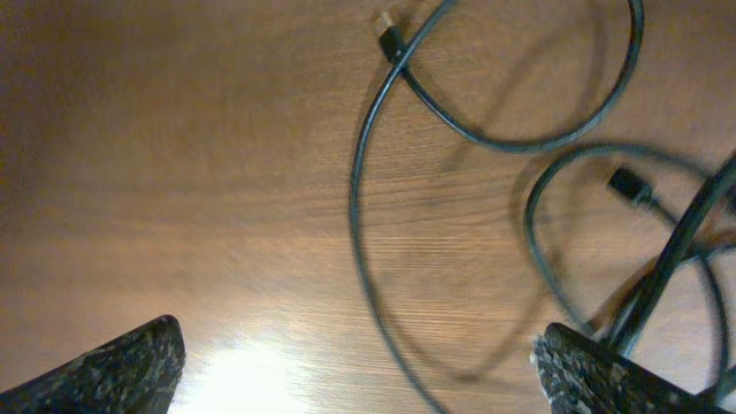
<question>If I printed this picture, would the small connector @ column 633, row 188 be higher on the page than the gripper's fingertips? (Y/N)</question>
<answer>Y.</answer>
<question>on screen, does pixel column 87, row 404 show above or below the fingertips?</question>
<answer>Below.</answer>
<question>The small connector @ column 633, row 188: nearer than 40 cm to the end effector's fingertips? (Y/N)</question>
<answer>Y.</answer>
